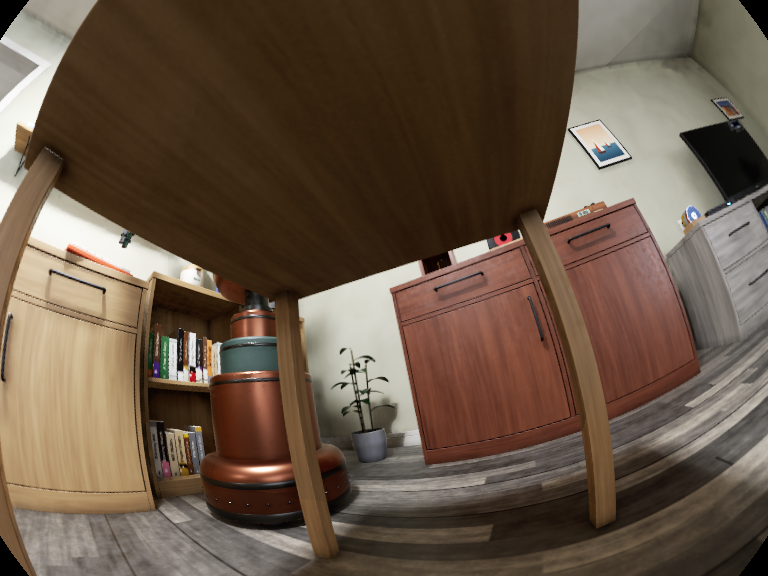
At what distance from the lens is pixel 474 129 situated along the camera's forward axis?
27.7 centimetres

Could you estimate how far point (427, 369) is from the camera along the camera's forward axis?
1149mm

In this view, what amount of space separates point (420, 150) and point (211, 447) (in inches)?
63.83

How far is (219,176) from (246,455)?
2.394ft

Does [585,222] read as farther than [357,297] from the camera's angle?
No

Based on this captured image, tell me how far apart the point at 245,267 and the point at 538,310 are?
1.038 m

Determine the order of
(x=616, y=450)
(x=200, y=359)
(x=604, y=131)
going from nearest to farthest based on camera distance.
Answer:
(x=616, y=450) < (x=200, y=359) < (x=604, y=131)

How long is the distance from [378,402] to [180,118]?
1792 millimetres

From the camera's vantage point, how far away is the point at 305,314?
2210mm

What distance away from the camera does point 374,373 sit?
178.2cm

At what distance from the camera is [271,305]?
162.8 cm

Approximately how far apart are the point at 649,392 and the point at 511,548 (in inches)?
35.72

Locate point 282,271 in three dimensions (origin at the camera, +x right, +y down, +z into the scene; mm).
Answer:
(-196, -32, 507)

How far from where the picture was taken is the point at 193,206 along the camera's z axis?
0.297m

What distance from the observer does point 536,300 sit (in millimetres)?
1010

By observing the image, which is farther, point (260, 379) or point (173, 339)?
point (173, 339)

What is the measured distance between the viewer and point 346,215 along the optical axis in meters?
0.394

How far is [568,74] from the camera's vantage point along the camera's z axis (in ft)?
0.640

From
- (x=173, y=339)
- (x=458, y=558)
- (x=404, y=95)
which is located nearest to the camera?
(x=404, y=95)

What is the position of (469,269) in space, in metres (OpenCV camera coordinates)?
(0.380, -0.082, 1.184)

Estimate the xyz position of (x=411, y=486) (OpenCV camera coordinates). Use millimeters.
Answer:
(95, 688, 780)

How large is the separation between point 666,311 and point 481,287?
867 millimetres

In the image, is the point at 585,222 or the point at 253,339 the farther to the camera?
the point at 585,222
